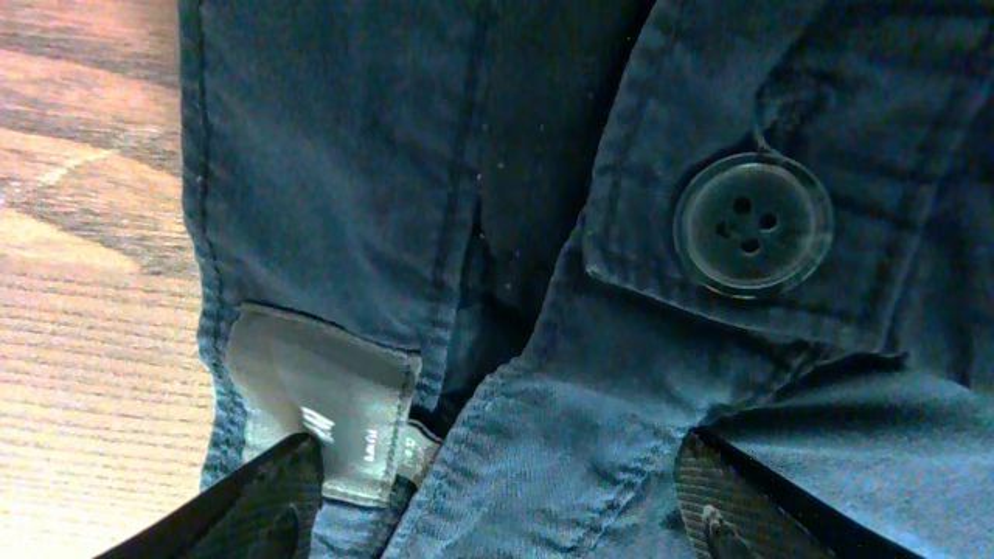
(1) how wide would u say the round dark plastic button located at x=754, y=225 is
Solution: approximately 2.1cm
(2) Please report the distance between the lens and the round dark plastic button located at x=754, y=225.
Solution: approximately 6.9cm
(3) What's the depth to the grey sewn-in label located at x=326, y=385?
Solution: approximately 8.7cm
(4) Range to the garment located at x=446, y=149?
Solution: approximately 7.0cm
